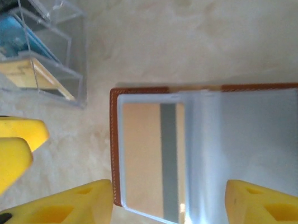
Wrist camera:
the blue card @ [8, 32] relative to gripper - left by 145 millimetres, up by 48 millimetres, forward by 140 millimetres
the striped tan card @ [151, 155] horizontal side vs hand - left
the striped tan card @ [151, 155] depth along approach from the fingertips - 64 millimetres
